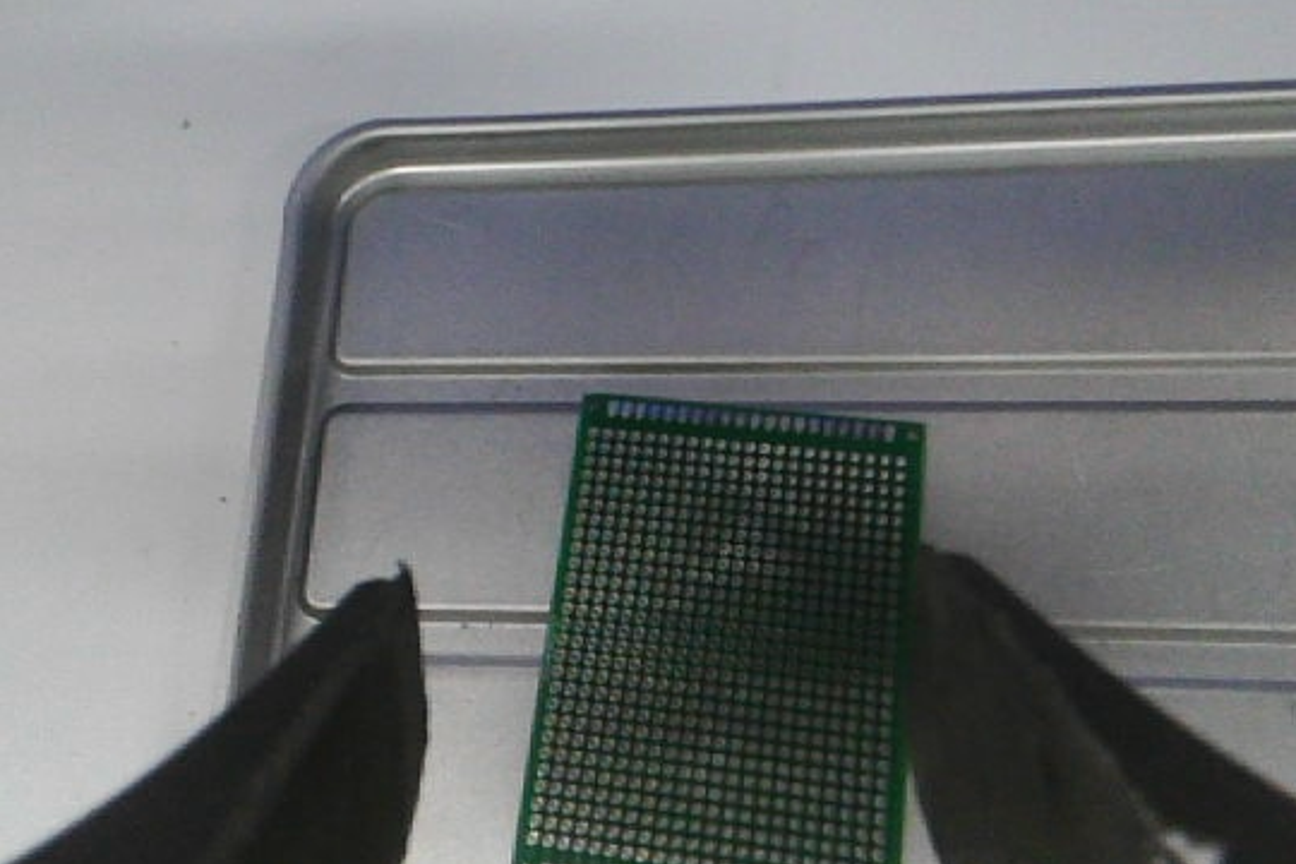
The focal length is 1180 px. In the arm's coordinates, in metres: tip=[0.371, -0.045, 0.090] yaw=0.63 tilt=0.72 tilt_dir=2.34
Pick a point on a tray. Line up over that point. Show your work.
Tray: pixel (1136, 301)
Going straight down, the gripper lands at: (734, 702)
Offset right in the picture ≈ 0.073 m
Offset up in the picture ≈ 0.064 m
Picture right, in the arm's axes = (cos(yaw), sin(yaw)) = (cos(0.63), sin(0.63)) = (0.808, 0.589)
Picture up, in the arm's axes = (-sin(yaw), cos(yaw)) = (-0.589, 0.808)
Move = offset right × picture right + offset up × picture up = 0.073 × (0.808, 0.589) + 0.064 × (-0.589, 0.808) = (0.021, 0.095) m
New position = tip + move = (0.371, -0.045) + (0.021, 0.095) = (0.392, 0.050) m
Distance to move = √(0.021² + 0.095²) = 0.097 m
Lined up before moving (within 0.02 m)? 0.097 ≥ 0.02, so no
